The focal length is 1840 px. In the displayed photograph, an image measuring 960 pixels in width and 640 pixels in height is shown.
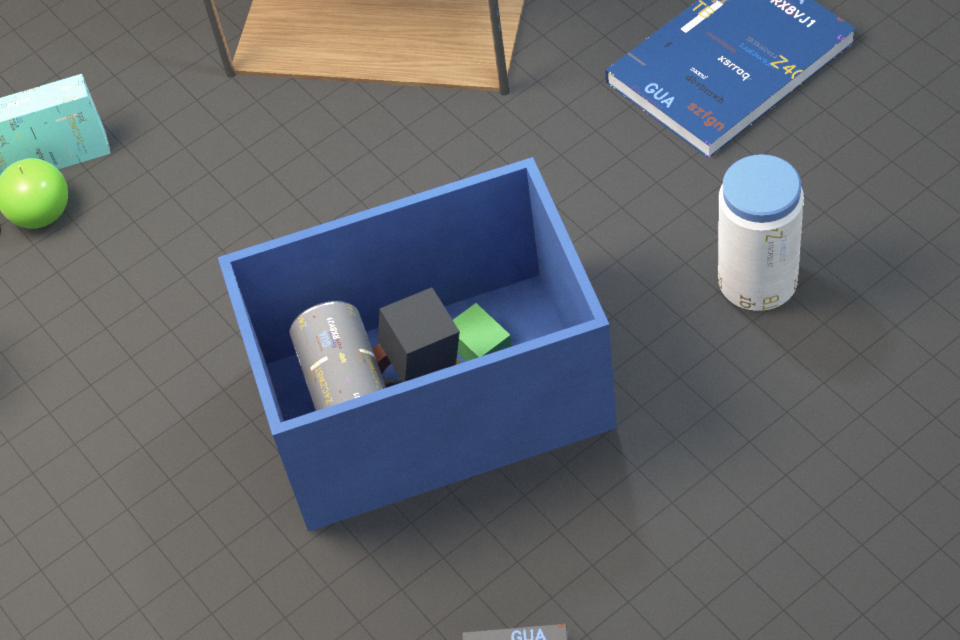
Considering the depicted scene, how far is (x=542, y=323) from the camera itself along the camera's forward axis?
178.1 cm

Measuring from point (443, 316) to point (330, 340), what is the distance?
104 mm

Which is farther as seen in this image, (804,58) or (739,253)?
(804,58)

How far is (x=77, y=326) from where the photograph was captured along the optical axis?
1.84 m

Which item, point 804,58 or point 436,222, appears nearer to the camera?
point 436,222

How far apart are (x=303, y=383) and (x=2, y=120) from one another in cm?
42.9

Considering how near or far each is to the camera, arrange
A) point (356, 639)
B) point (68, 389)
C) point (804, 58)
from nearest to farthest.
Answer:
point (356, 639) → point (68, 389) → point (804, 58)

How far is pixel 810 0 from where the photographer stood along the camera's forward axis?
196.3cm

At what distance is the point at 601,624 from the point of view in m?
1.60

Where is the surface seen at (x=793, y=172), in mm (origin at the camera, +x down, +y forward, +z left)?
(-133, 1667, -284)

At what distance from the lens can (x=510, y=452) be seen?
1.68 meters

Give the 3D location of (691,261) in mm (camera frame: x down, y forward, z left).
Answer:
(-57, 1809, -208)

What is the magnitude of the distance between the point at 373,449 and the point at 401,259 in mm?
208

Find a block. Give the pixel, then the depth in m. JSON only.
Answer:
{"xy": [479, 334], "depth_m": 1.740}

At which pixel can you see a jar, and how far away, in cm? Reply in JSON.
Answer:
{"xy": [759, 232], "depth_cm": 166.1}

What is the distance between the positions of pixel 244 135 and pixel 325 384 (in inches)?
17.12

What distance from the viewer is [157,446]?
174.8cm

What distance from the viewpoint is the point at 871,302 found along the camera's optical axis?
1761 millimetres

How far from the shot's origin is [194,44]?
6.712ft
